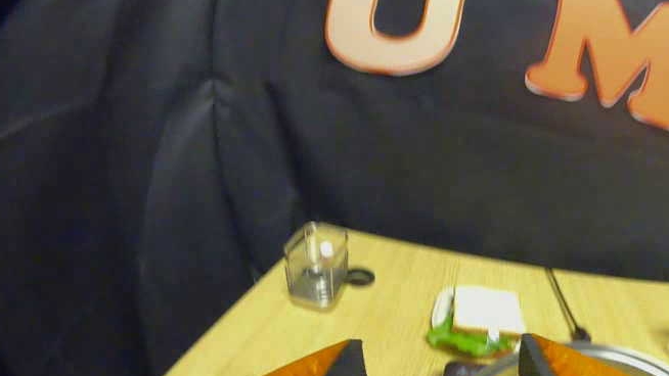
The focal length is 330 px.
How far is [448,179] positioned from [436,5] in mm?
380

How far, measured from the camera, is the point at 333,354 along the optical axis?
0.127 m

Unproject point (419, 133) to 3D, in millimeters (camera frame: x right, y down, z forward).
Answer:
(155, -117, 585)

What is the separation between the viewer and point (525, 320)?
1.328 ft

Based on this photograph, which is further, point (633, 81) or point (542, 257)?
point (542, 257)

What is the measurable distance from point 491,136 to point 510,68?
145 mm

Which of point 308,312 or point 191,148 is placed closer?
point 308,312

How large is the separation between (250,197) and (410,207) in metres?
0.387

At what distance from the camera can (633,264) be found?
1.511 ft

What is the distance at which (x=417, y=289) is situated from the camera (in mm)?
503

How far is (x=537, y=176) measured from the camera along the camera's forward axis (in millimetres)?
508

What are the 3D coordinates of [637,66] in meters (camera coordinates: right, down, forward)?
(0.502, -0.261, 0.348)

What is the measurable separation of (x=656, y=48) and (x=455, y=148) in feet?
1.517

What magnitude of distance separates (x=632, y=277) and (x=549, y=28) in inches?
24.95

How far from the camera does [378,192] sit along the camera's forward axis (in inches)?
26.33

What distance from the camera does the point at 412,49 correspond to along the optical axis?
0.540m

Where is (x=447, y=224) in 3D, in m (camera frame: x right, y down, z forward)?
(0.224, 0.084, 0.622)

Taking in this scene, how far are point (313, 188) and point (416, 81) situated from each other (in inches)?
13.76

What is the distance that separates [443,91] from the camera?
0.538 meters

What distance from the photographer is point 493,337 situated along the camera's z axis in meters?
0.334
